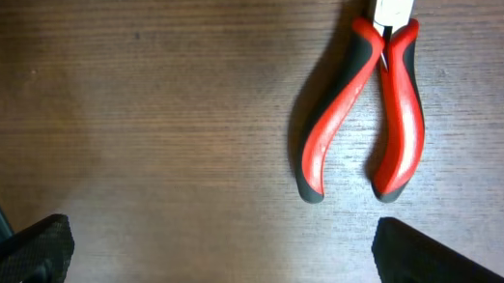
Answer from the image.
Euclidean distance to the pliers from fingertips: 0.086 meters
